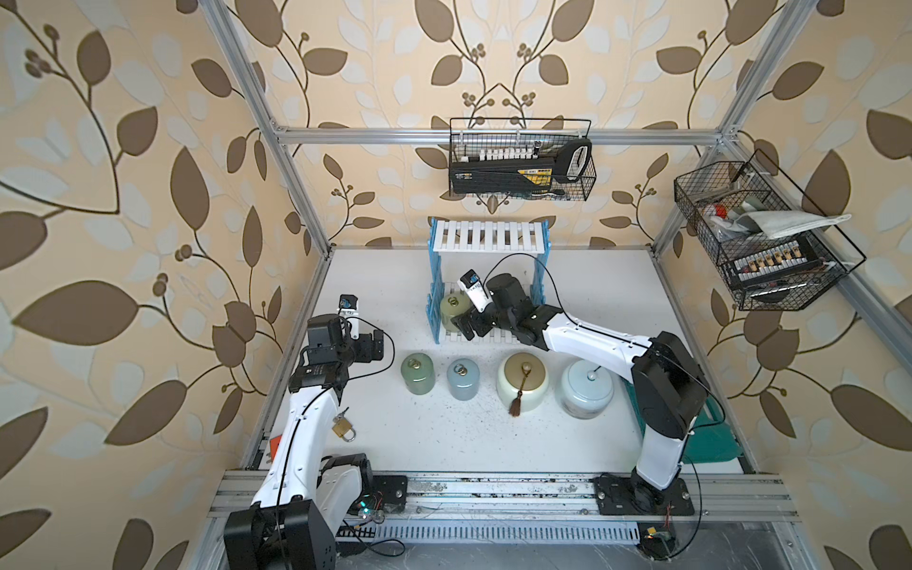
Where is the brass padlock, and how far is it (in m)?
(344, 424), 0.851 m
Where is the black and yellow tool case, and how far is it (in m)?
(571, 165), 0.884 m
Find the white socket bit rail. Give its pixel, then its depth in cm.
(485, 155), 84.5 cm
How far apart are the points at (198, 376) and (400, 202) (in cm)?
68.8
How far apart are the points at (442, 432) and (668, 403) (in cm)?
53.6
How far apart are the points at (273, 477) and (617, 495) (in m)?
0.674
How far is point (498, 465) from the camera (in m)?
0.804
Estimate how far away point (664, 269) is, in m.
1.235
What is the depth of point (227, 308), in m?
0.781
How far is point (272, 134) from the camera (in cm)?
91.8
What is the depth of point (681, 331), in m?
1.019
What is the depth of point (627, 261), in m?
1.195
